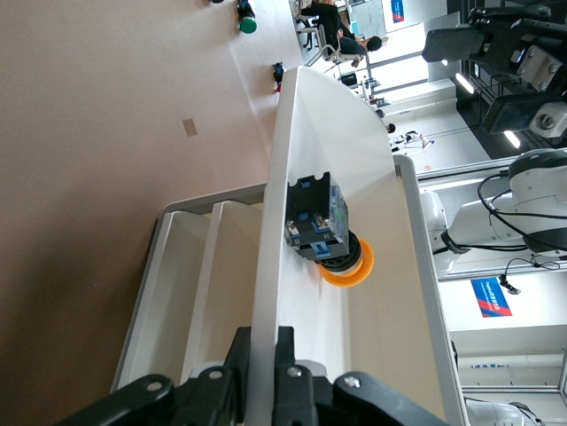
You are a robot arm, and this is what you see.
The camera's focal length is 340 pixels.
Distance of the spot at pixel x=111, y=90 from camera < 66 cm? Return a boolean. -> true
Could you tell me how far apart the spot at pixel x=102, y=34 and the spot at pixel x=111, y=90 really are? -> 6.1 cm
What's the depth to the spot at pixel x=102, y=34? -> 36.4 cm
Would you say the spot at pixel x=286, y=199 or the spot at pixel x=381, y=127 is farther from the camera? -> the spot at pixel x=381, y=127
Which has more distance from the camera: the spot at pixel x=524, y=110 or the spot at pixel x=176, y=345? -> the spot at pixel x=176, y=345
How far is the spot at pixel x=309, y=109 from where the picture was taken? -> 26.1 cm
